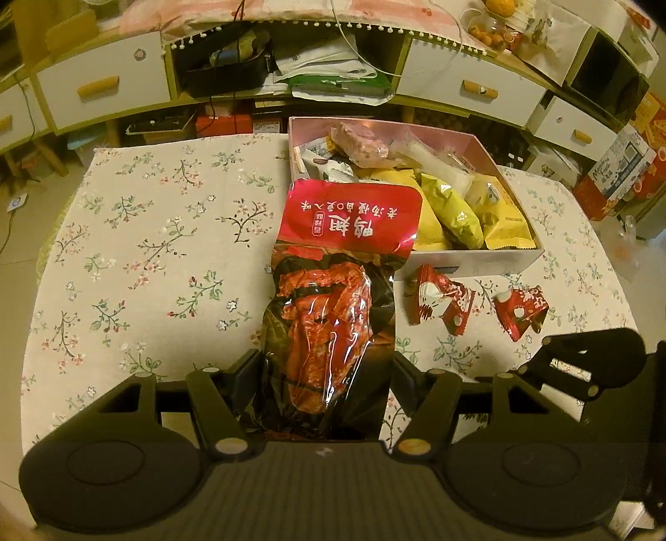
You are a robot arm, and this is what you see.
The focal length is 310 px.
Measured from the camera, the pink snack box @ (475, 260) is twenty-six centimetres away.
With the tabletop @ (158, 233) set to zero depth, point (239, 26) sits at nineteen centimetres.
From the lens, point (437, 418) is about seven centimetres away.
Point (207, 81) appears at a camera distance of fifty-five centimetres.
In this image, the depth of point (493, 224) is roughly twenty-six centimetres.
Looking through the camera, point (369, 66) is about sixty-two centimetres away.
